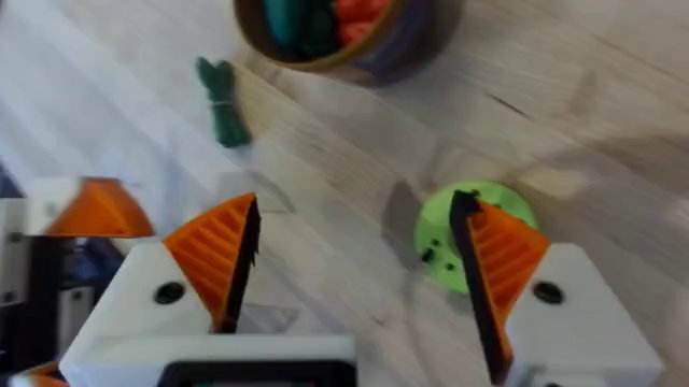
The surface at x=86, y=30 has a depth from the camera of 544 mm.
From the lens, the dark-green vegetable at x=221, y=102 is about 402 mm away.
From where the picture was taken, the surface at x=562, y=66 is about 280 mm away.
